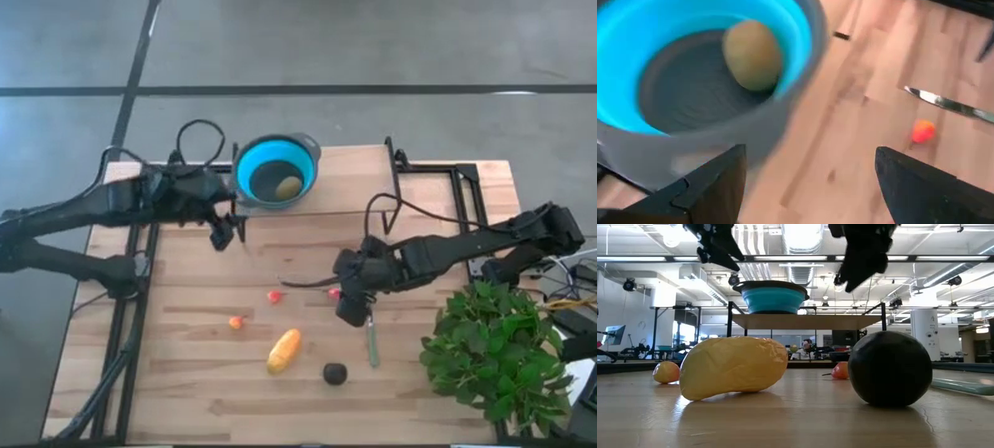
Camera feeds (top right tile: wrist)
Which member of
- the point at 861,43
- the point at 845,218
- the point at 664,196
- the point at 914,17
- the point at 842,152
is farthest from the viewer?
the point at 914,17

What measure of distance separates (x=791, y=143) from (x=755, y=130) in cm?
24.8

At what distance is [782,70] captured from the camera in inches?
9.09

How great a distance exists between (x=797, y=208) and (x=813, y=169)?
0.06 m

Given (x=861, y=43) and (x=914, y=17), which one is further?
(x=914, y=17)

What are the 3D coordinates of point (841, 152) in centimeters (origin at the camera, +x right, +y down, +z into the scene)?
(6.7, 6.0, 38.6)

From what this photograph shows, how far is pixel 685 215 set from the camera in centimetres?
5.7

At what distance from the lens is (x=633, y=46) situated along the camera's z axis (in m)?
0.23

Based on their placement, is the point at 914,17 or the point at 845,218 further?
the point at 914,17

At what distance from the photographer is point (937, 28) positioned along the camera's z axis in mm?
540

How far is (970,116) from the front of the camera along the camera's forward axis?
43.0 cm

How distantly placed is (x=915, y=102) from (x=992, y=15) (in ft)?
1.01

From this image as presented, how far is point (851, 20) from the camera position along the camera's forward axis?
0.54 metres

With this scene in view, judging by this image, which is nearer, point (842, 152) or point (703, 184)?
point (703, 184)

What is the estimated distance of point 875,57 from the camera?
0.49m

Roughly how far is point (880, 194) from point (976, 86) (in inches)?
11.01

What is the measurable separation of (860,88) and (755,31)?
0.873 ft

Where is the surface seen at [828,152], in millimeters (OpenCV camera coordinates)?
(48, 60, 385)

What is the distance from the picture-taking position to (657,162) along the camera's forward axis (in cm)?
13.2

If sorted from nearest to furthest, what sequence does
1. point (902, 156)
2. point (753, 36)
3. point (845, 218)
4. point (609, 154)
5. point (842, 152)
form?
point (902, 156) → point (609, 154) → point (753, 36) → point (845, 218) → point (842, 152)

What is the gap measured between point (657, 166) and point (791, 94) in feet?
0.27

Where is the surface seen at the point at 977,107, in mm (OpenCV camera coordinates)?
(306, -8, 442)

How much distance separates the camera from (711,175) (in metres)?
0.07
